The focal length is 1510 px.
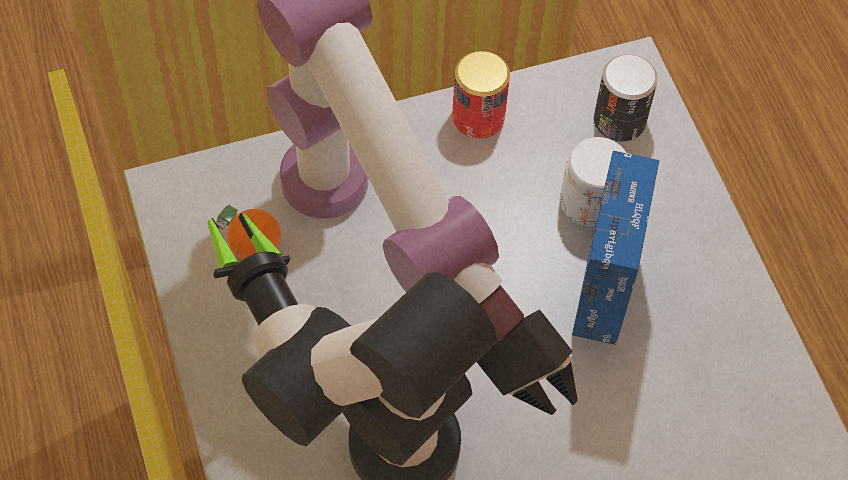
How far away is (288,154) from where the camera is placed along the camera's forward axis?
6.682 feet

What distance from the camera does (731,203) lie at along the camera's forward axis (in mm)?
2054

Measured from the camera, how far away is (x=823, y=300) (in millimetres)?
2785

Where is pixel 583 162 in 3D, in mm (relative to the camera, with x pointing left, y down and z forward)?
(-207, -101, 1961)

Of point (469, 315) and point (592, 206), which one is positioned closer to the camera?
point (469, 315)

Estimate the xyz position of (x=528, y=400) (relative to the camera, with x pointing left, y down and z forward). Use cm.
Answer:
(-12.2, 18.7, 176.0)

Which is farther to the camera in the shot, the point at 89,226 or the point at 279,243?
the point at 279,243

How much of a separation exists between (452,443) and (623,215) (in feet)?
1.130

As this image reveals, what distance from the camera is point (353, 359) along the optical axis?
1584 millimetres

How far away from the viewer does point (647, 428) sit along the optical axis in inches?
74.28

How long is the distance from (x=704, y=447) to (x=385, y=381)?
510 mm

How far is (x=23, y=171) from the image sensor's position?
2.888 m

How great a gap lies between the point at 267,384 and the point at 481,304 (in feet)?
0.861

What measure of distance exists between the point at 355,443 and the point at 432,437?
107 millimetres

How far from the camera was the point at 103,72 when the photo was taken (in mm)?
2277

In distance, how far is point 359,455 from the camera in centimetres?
182.3

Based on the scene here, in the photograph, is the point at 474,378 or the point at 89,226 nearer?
the point at 89,226

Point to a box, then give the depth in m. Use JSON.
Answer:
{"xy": [616, 247], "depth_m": 1.783}
